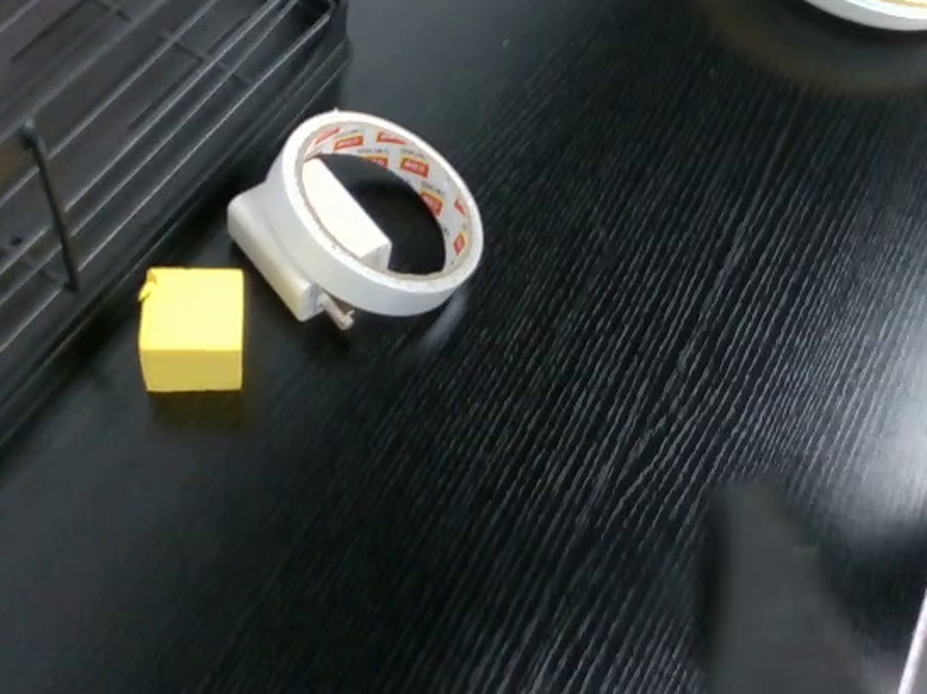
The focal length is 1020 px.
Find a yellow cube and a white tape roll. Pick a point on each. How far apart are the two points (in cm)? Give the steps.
Yellow cube: pixel (192, 326), depth ≈ 38.7 cm
White tape roll: pixel (454, 229), depth ≈ 45.8 cm
Gap in the image plane ≈ 10.4 cm
Depth gap = 45.8 - 38.7 = 7.1 cm
Distance = √(gap in the image plane² + depth gap²) = √(10.4² + 7.1²) = 12.6 cm
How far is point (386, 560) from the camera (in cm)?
38.7
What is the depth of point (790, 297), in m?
0.492
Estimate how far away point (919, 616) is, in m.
0.419
